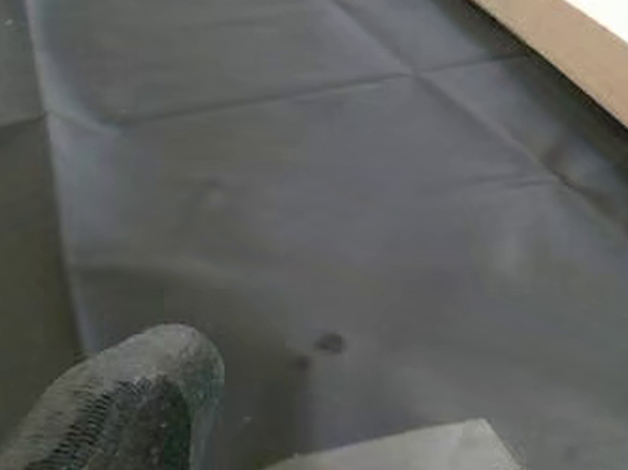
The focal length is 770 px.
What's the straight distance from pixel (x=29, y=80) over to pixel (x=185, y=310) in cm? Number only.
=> 19.6
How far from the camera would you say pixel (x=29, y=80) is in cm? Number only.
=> 38.7
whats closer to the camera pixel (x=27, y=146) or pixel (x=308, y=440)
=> pixel (x=308, y=440)
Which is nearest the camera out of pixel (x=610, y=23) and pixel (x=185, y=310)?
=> pixel (x=185, y=310)
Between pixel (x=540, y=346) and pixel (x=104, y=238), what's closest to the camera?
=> pixel (x=540, y=346)
